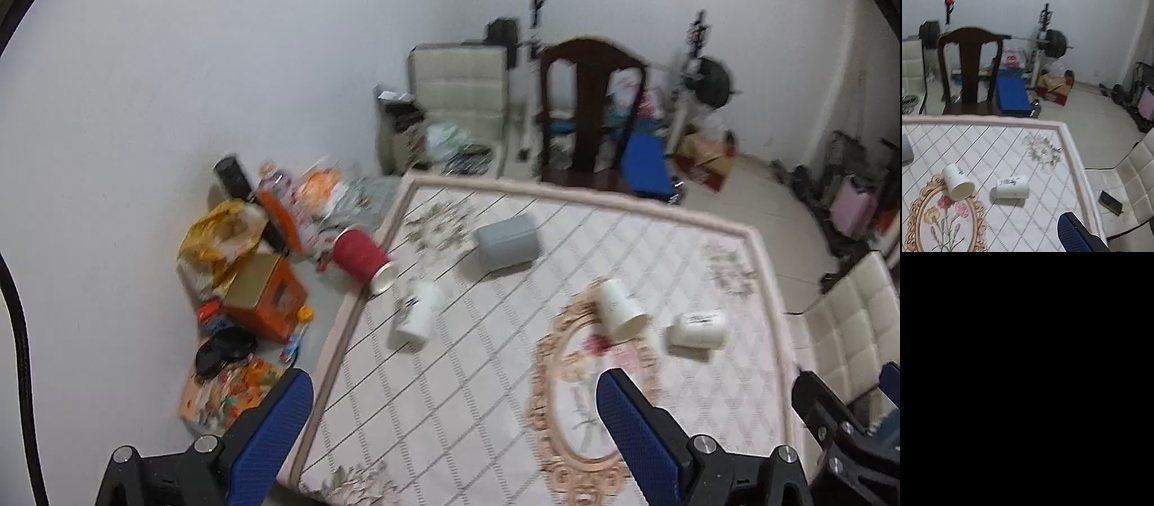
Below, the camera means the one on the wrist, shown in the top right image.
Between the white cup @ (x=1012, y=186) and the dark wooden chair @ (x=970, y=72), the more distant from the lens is the dark wooden chair.
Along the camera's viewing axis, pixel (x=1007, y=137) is 73.5 cm out.
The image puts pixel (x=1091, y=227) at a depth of 53.8 cm.
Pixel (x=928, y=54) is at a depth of 191.7 cm.
